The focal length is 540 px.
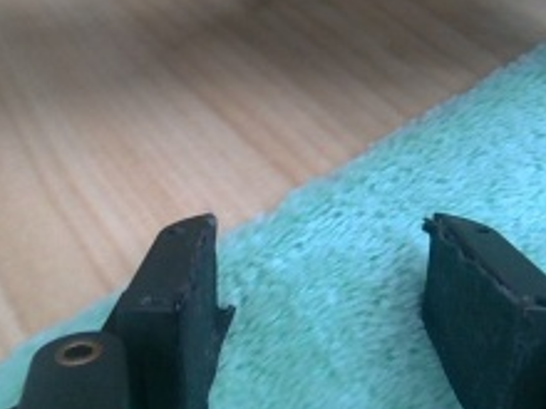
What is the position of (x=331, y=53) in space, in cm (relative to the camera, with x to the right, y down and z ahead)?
(1.7, -4.4, 15.8)

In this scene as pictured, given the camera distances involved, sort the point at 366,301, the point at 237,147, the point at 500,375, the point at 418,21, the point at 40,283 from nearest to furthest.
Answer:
the point at 500,375 < the point at 366,301 < the point at 40,283 < the point at 237,147 < the point at 418,21

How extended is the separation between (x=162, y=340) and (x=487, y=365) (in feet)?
0.144

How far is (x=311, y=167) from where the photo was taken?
0.134 m

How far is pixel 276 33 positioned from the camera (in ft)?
0.537

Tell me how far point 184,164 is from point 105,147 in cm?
2.2

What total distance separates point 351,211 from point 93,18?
112 mm

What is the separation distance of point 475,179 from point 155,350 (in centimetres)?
7.5

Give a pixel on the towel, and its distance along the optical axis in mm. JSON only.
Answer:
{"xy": [524, 206], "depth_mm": 104}

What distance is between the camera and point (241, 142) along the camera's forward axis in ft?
0.457

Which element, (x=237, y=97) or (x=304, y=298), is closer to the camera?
(x=304, y=298)

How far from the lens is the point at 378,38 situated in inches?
6.36

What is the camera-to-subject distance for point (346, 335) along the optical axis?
9.1 centimetres

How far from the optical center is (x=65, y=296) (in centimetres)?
11.6

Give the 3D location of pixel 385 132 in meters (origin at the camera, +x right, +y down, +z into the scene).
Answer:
(0.029, -0.019, 0.141)

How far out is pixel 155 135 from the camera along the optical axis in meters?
0.142

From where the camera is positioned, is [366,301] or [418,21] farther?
[418,21]

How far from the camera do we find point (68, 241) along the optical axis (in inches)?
4.87
